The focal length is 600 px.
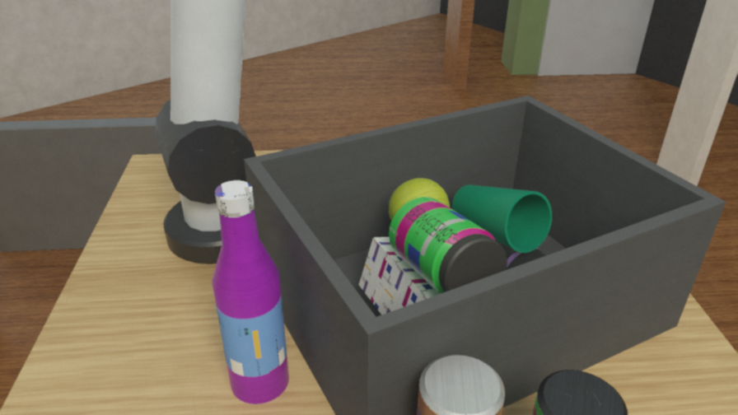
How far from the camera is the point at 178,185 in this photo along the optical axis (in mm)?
709

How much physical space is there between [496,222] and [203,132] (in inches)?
13.76

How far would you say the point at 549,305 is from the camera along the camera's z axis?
1.771 feet

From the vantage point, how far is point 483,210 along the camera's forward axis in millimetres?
704

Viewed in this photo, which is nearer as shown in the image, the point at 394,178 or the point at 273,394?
the point at 273,394

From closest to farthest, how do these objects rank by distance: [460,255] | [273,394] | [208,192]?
[460,255]
[273,394]
[208,192]

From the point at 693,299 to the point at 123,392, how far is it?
656 millimetres

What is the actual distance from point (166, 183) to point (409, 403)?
1.961 ft

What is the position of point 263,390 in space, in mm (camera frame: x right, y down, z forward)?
(-103, 179, 588)

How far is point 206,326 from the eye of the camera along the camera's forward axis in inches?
27.01

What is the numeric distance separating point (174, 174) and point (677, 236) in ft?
1.784

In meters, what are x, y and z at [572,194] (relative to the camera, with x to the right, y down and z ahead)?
(0.260, -0.016, 0.772)

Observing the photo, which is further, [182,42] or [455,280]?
[182,42]

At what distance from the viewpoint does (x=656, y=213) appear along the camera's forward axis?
2.167 feet

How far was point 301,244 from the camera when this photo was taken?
1.785 feet

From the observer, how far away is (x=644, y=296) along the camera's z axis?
616mm

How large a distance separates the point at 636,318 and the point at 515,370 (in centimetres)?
16.1

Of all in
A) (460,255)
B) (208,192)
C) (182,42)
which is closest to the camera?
(460,255)

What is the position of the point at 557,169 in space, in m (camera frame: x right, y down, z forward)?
(0.245, -0.050, 0.785)

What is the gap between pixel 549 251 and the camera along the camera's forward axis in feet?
2.632

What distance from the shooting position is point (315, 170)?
70.0 centimetres

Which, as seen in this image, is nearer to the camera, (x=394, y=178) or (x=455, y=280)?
(x=455, y=280)

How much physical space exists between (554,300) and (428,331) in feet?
0.449
